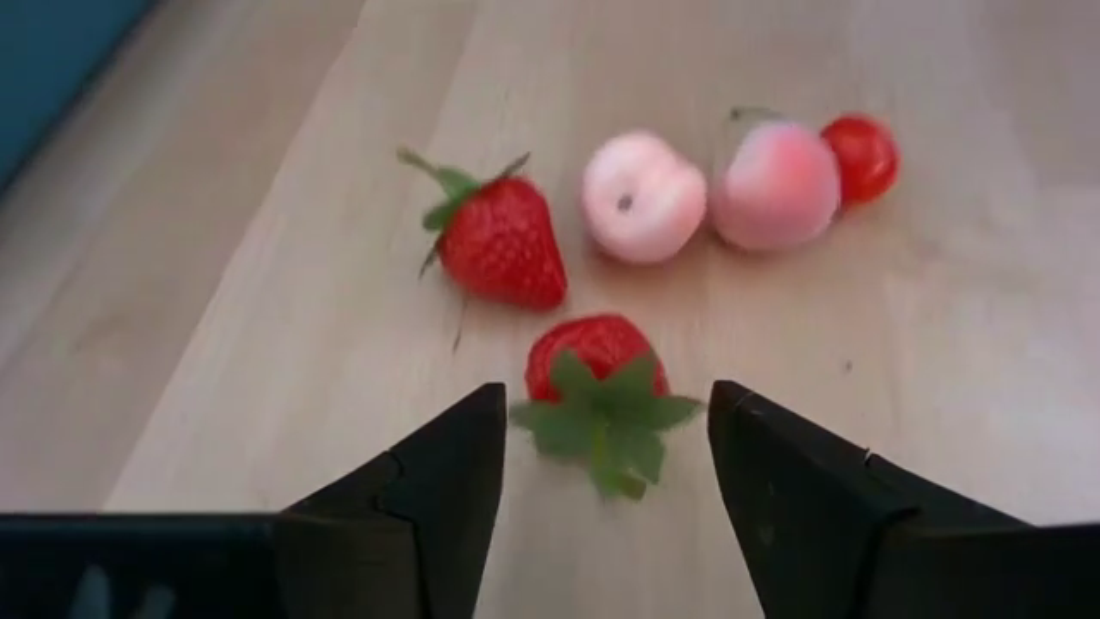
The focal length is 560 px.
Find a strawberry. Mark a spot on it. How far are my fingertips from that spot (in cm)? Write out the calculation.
Where the fingertips would meet: pixel (606, 412), depth ≈ 11.0 cm
Strawberry: pixel (494, 246), depth ≈ 13.4 cm
Forward = object depth - fingertip depth = 13.4 - 11.0 = 2.4 cm
Right of the fingertips ≈ -2.5 cm
Down from the fingertips ≈ -3.6 cm
Distance = sqrt(forward^2 + right^2 + down^2) = sqrt(2.4^2 + (-2.5)^2 + (-3.6)^2) = 5.0 cm
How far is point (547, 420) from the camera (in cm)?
11.8
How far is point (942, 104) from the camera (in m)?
0.18
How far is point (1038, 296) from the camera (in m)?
0.15
